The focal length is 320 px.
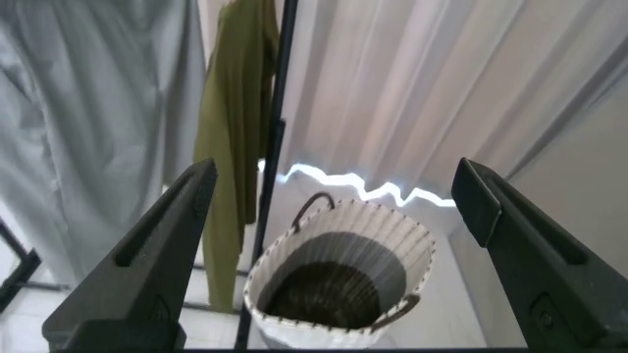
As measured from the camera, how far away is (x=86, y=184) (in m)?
0.63

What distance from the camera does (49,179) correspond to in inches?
21.78

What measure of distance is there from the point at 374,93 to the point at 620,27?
2.755ft

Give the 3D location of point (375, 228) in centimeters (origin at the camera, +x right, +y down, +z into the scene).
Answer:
(19.2, 16.2, 95.3)

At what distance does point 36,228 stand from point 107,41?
0.41 meters

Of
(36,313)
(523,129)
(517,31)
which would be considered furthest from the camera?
(523,129)

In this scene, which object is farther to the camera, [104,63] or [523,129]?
[523,129]

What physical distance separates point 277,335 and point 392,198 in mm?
1071

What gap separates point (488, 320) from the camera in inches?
46.57

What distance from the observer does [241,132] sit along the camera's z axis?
476 millimetres

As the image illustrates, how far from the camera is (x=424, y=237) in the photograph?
2.926ft

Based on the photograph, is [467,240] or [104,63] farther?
[467,240]

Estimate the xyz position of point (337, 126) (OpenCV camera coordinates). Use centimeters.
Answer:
(11.4, -21.6, 140.3)

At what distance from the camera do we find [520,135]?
4.486ft

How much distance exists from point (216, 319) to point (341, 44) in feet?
3.41

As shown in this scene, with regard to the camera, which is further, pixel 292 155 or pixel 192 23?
pixel 292 155

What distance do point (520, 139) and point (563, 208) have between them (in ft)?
1.39

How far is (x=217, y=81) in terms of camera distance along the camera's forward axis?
37.5 cm

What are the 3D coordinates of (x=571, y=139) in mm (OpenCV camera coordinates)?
(910, -122, 1092)

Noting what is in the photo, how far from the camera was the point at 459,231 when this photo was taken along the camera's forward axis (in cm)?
143.8

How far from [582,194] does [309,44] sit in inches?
40.98

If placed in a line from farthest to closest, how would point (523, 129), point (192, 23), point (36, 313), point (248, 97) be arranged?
point (523, 129) → point (36, 313) → point (192, 23) → point (248, 97)

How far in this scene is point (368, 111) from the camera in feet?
4.40
